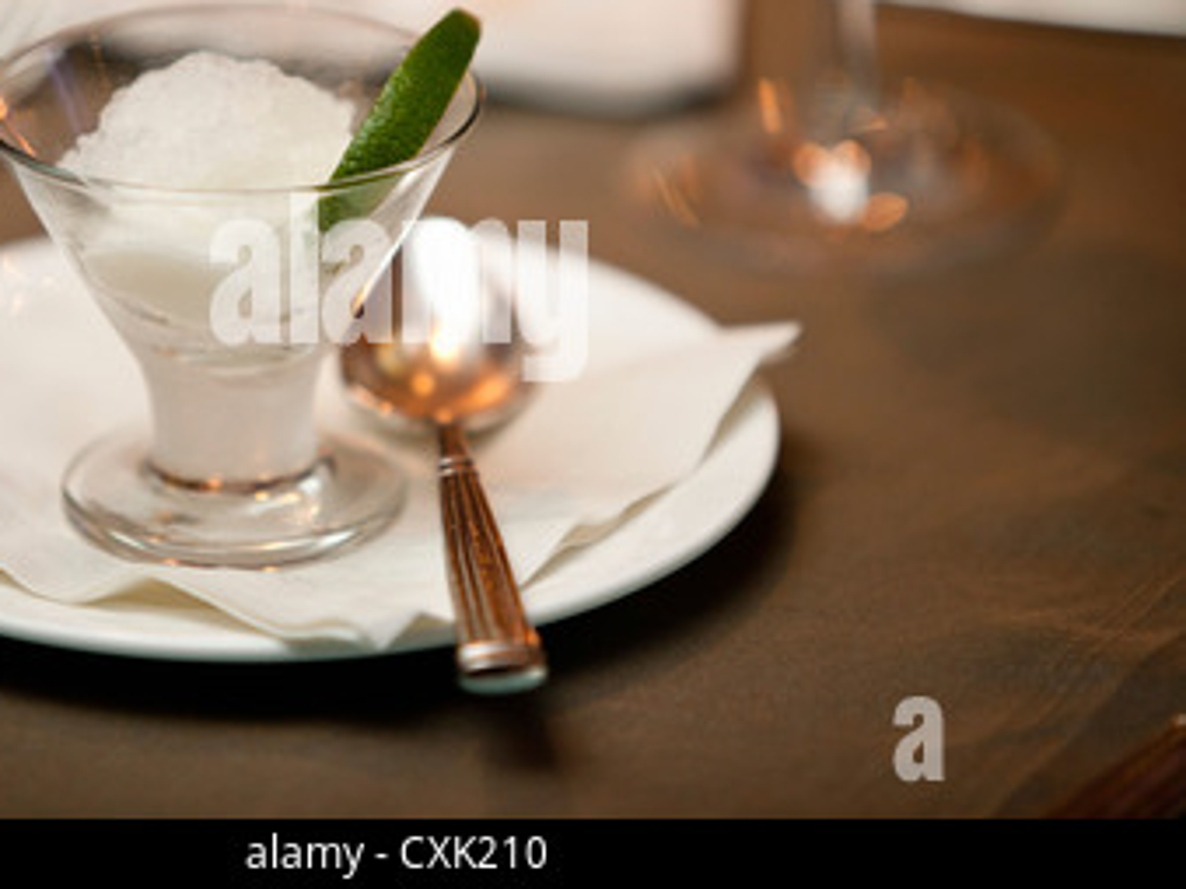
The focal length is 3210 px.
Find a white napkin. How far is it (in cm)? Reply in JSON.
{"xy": [379, 589], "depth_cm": 46.2}
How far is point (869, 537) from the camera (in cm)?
49.5
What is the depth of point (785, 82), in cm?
68.5
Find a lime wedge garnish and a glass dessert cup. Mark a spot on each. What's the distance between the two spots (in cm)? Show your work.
Lime wedge garnish: at (407, 110), depth ≈ 46.6 cm
Glass dessert cup: at (222, 285), depth ≈ 46.2 cm
Gap in the image plane ≈ 3.7 cm
Depth gap = 46.6 - 46.2 = 0.4 cm
Distance = √(gap in the image plane² + depth gap²) = √(3.7² + 0.4²) = 3.7 cm
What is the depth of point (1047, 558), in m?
0.49
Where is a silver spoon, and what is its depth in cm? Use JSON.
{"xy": [453, 393], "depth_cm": 52.1}
